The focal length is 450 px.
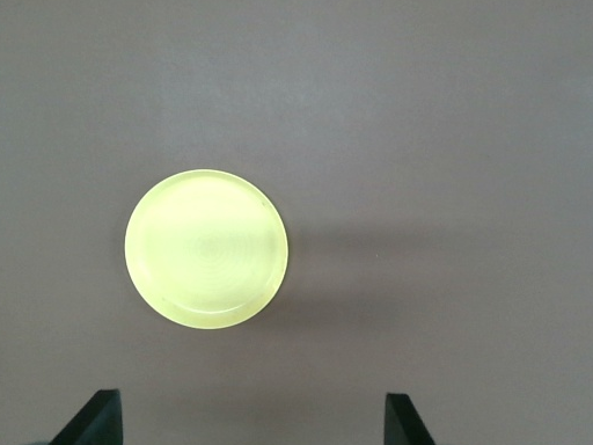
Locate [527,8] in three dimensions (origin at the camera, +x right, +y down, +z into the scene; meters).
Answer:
(0.254, -0.235, 0.503)

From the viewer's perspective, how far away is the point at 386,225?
20.85 inches

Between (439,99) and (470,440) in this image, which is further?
(470,440)

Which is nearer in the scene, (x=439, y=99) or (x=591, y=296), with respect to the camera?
(x=439, y=99)

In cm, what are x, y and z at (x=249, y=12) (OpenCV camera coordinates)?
(-5.1, -22.9, 49.4)

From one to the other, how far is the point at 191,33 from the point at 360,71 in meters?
0.19

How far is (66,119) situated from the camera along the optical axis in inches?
19.78

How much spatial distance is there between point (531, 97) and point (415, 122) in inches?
5.28

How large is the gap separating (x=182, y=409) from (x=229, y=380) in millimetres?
72

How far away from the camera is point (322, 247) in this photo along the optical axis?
0.53 m

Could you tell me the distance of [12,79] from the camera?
1.623 feet

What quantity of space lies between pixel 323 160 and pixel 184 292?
226 mm

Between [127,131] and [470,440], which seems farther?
[470,440]

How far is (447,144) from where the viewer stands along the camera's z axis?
520 mm

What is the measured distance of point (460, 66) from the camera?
50.9 centimetres

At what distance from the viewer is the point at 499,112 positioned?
51.7 cm

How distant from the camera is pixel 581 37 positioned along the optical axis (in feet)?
1.67

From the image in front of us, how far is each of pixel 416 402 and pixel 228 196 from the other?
34.7 centimetres

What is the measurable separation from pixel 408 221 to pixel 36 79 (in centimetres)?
45.1

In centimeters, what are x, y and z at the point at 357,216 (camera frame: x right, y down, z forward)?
(7.1, -0.7, 52.7)

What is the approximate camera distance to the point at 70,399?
545 mm
